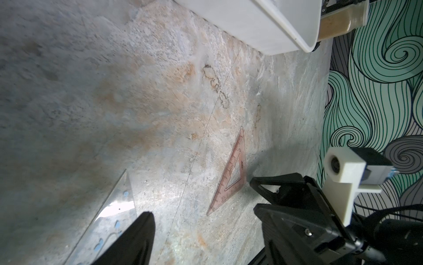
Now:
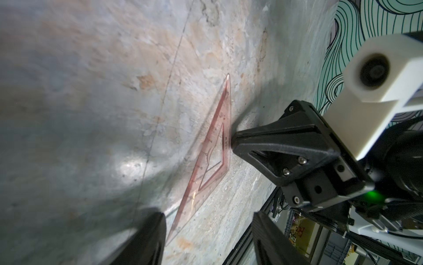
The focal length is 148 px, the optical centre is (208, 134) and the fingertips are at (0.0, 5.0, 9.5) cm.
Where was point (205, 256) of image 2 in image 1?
[214, 263]
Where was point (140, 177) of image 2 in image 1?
[185, 182]
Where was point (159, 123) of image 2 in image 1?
[196, 155]
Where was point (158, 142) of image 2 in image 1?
[195, 165]
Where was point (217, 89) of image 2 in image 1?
[227, 139]
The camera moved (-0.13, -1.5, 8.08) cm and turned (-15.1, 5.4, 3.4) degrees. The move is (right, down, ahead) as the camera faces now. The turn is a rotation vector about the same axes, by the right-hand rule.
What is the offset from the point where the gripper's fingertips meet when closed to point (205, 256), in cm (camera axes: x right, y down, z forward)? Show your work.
In image 1: (214, 263)
Lens distortion: small
With the camera's turn undone = (214, 263) rotated by (15.1, -5.4, -3.4) degrees = (205, 206)
Disparity in y = 206 - 256 = -50 px
Pixels from centre = 206 - 134 = 72 px
Depth = (focal length * move down - pixels from centre * move ahead) / disparity = (148 * (-1.5) - 72 * 8.08) / (-50) = (-222 - 581.76) / (-50) = -803.76 / (-50) = 16.1 cm
Right of the camera: about -0.4 cm
Down from the camera: about 12.3 cm
Offset = (right, down, depth) - fingertips = (-0.4, 12.3, 16.1) - (0.0, 5.0, 9.5) = (-0.4, 7.3, 6.6) cm
Between the fingers? no
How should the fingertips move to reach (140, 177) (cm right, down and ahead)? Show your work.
In image 1: (185, 182)
Lens distortion: small
With the camera's turn undone = (185, 182) rotated by (15.1, -5.4, -3.4) degrees = (174, 144)
Disparity in x = 174 - 140 = 34 px
Pixels from centre = 174 - 208 = -34 px
Depth = (focal length * move right - pixels from centre * move ahead) / disparity = (148 * (-0.13) - (-34) * 8.08) / 34 = (-19.24 - (-274.72)) / 34 = 255.48 / 34 = 7.5 cm
Right of the camera: about -3.5 cm
Down from the camera: about 2.0 cm
Offset = (right, down, depth) - fingertips = (-3.5, 2.0, 7.5) - (0.0, 5.0, 9.5) = (-3.5, -3.0, -2.0) cm
Between the fingers? no
